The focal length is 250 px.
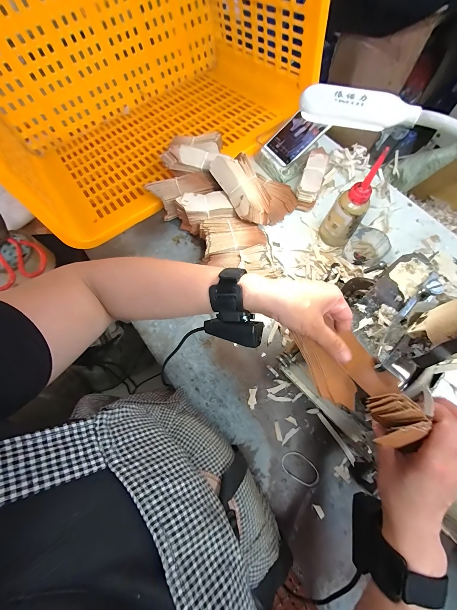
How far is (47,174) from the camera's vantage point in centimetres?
57.9

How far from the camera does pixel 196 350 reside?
0.447 meters

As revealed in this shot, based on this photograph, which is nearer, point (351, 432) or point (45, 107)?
point (351, 432)

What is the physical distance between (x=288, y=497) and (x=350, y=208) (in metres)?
0.477

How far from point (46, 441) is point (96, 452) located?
0.104ft

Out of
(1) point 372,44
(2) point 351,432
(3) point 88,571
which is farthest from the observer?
(1) point 372,44

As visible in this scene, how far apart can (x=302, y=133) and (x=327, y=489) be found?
660mm

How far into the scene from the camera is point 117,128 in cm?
68.6

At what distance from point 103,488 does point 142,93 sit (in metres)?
0.885

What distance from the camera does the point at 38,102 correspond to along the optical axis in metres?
0.617

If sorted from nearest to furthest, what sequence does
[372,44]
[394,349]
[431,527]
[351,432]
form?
[431,527] → [394,349] → [351,432] → [372,44]

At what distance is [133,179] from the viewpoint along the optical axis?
22.71 inches

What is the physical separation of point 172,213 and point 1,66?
18.36 inches

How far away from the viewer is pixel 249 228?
1.584ft

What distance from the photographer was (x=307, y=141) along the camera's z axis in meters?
0.524

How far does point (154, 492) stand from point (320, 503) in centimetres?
31.6

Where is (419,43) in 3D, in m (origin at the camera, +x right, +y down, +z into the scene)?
(0.763, -1.030, 1.030)

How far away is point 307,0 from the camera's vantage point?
0.468 m

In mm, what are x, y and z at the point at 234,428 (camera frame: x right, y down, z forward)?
(11, 209, 401)

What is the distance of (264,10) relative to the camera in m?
0.550

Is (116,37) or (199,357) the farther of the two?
(116,37)

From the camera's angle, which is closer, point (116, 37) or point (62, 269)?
point (62, 269)

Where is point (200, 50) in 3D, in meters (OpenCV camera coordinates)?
(-0.070, -0.667, 0.711)
